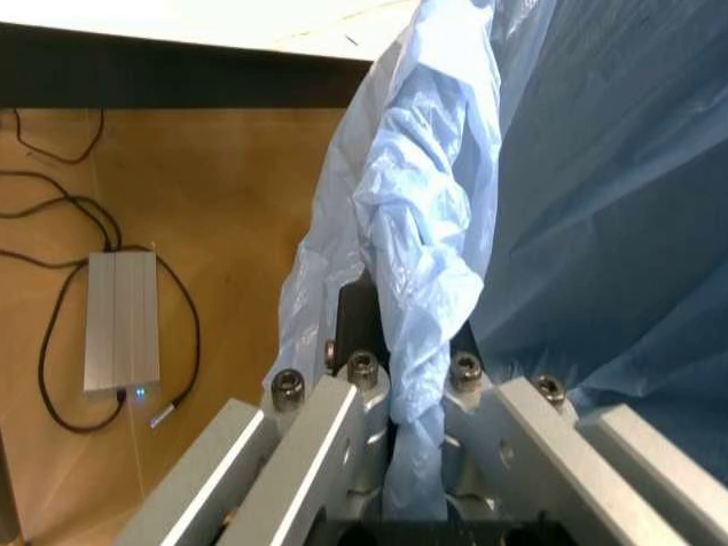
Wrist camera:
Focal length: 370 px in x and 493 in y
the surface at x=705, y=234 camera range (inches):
7.0
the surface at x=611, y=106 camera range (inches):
6.8
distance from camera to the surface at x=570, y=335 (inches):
9.3
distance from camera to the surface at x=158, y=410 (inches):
31.0
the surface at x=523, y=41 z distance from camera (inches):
6.1
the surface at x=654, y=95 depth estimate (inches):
6.5
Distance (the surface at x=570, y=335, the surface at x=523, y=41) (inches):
5.7
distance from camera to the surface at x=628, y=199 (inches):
7.4
